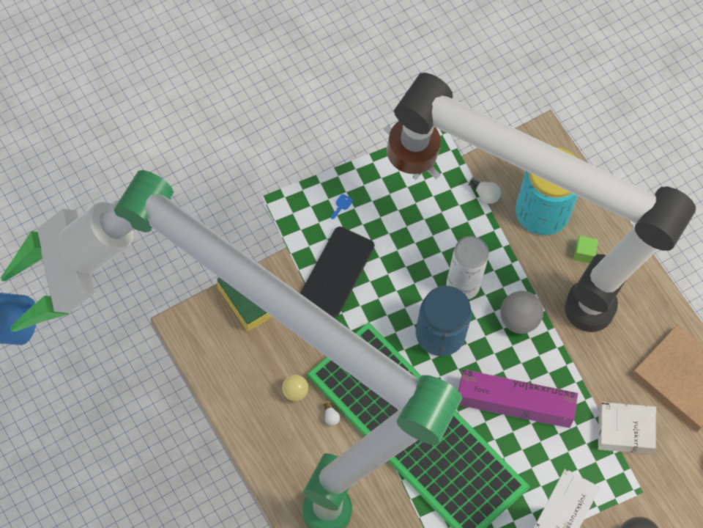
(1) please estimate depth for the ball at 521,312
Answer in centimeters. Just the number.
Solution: 278
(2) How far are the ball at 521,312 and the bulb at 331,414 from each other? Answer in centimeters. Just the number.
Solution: 33
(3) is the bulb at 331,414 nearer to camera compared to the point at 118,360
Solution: yes
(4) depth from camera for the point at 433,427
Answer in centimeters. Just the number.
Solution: 209
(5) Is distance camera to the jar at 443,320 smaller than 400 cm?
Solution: yes
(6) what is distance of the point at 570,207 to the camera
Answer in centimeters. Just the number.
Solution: 283
